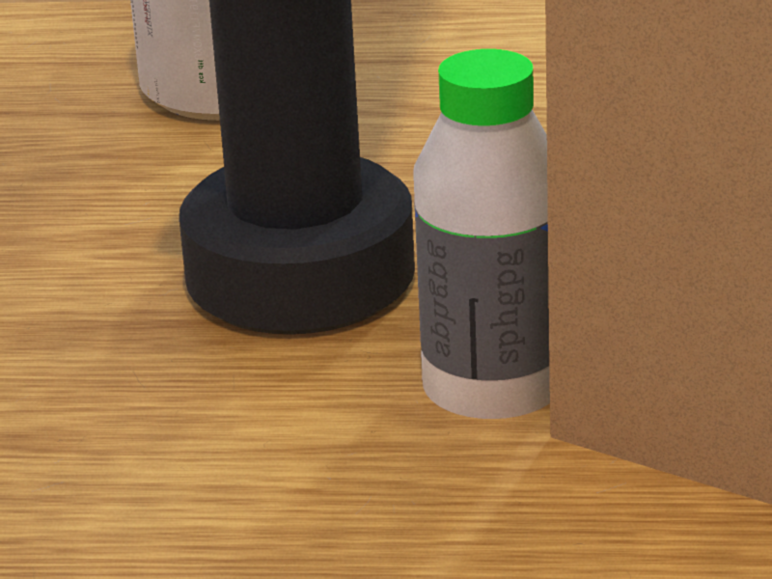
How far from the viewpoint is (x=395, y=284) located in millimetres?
827

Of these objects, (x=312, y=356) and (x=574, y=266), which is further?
(x=312, y=356)

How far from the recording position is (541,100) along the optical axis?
0.978m

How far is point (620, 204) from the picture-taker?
27.47 inches

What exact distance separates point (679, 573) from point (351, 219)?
0.197m

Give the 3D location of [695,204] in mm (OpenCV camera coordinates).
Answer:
(91, -25, 683)

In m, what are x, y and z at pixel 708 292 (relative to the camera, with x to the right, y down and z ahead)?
(0.097, 0.001, 0.694)

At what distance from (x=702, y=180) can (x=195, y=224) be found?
21.6 centimetres

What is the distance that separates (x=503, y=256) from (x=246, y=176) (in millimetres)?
117

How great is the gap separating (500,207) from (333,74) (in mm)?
98

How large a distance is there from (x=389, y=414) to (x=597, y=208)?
0.376 ft

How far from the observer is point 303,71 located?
0.786 metres

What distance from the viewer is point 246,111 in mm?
796

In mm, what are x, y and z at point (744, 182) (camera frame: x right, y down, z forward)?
(104, -31, 670)

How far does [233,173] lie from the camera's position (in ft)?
2.677

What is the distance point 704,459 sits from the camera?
2.376ft

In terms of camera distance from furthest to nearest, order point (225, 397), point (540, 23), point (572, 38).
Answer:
1. point (540, 23)
2. point (225, 397)
3. point (572, 38)

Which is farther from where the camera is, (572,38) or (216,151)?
(216,151)

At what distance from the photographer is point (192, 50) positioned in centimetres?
95.5

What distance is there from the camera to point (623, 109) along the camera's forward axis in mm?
681

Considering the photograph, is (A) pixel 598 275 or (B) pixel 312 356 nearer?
(A) pixel 598 275

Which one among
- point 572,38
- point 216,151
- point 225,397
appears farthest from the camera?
point 216,151
